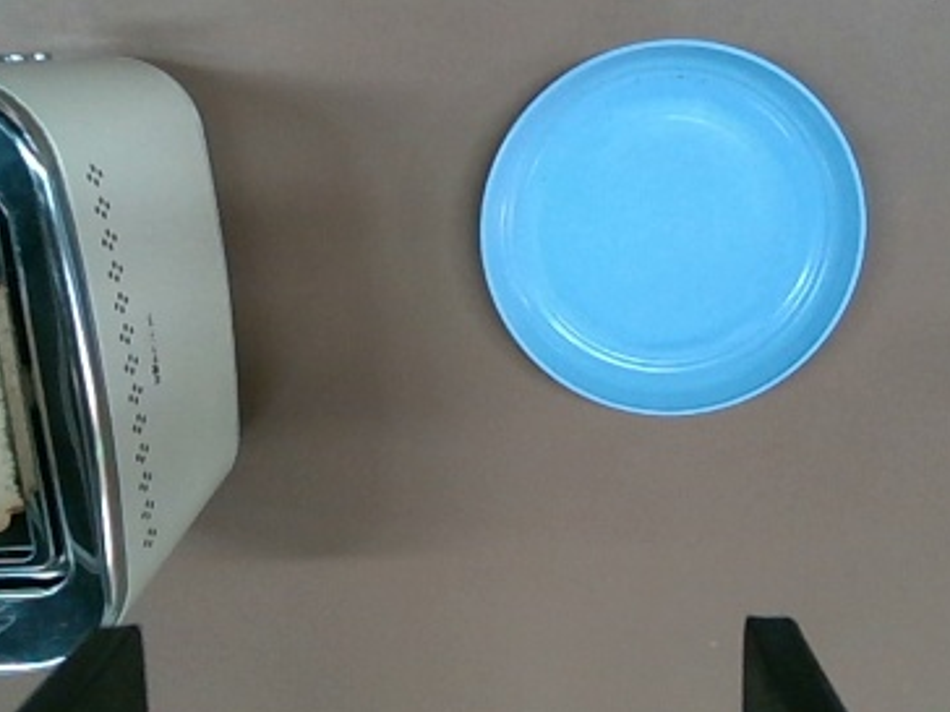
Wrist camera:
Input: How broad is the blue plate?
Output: 20.0 centimeters
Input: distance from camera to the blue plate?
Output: 53.4 centimeters
